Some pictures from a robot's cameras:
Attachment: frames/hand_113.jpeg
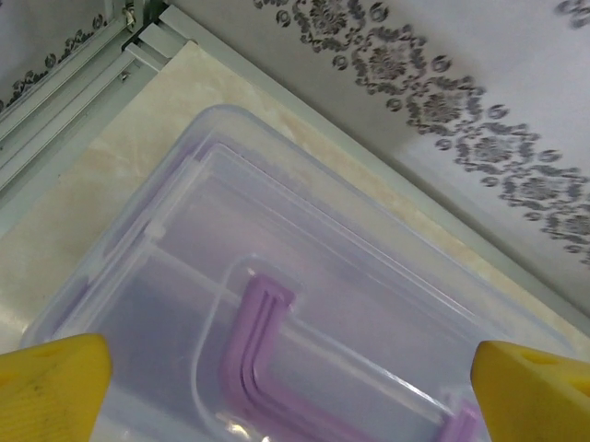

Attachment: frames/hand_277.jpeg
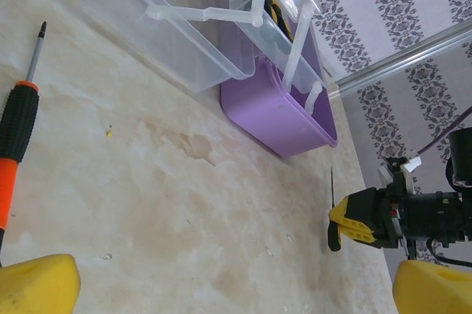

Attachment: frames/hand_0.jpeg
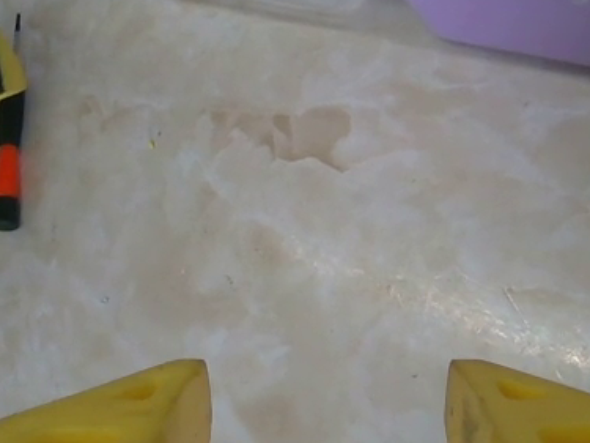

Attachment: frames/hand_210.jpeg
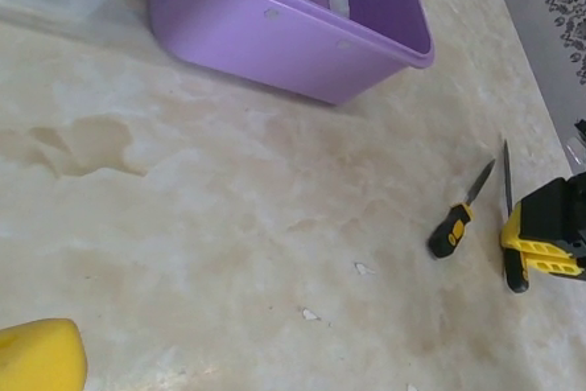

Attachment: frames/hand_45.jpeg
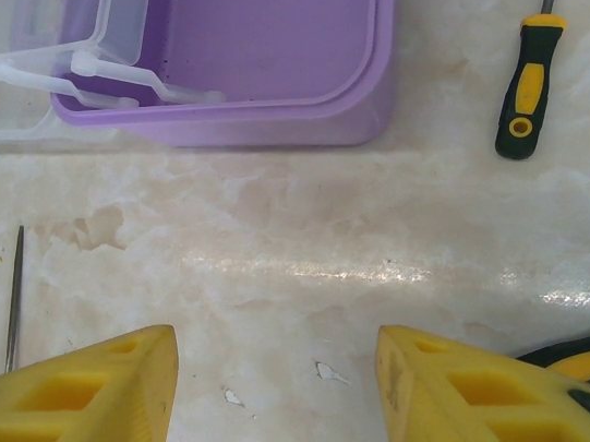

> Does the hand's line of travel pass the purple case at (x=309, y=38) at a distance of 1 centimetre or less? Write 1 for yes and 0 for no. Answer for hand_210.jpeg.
0
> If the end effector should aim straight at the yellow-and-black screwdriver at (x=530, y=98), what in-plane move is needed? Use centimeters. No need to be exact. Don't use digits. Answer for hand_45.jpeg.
Right by ten centimetres / up by three centimetres
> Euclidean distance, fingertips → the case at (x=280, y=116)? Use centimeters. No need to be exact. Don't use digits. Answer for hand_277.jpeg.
Twenty-five centimetres
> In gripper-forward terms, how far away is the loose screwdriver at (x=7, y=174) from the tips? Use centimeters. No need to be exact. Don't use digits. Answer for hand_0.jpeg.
Twenty-four centimetres
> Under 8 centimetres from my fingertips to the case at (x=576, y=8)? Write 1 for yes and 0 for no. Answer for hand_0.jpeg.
0
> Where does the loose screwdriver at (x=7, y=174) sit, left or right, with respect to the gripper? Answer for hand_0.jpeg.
Left
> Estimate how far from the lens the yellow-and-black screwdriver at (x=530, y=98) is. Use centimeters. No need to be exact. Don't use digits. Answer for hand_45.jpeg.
Seventeen centimetres
